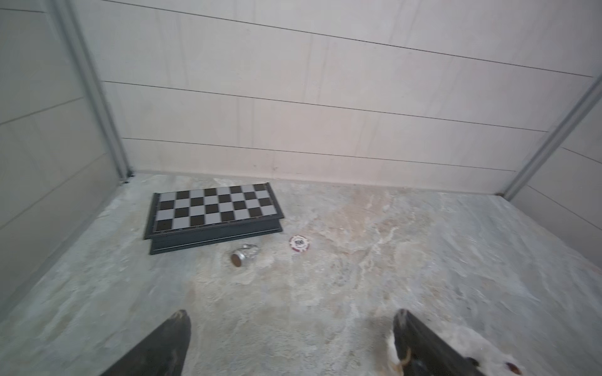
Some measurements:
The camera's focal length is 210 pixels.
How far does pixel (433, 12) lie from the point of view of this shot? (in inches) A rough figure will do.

17

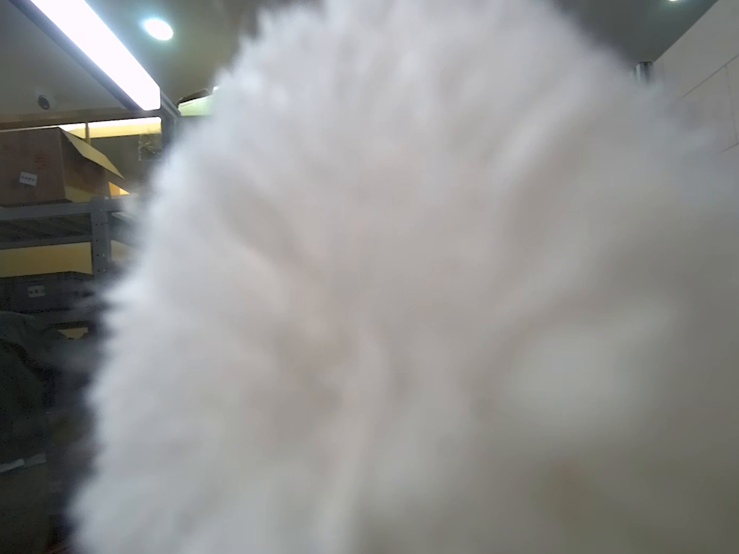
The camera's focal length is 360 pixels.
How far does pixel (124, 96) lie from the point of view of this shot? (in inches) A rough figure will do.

27

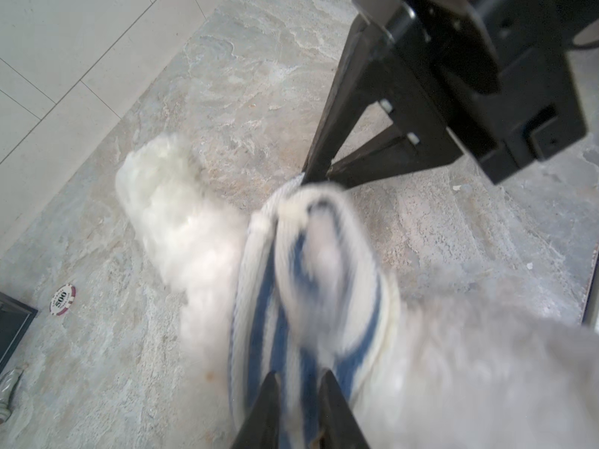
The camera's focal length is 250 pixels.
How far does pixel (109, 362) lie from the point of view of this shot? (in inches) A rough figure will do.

11

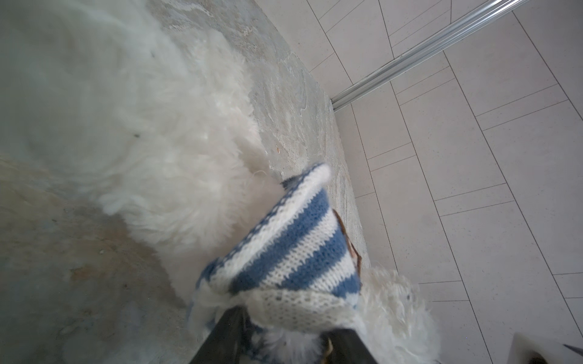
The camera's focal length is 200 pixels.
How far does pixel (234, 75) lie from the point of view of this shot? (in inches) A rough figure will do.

10

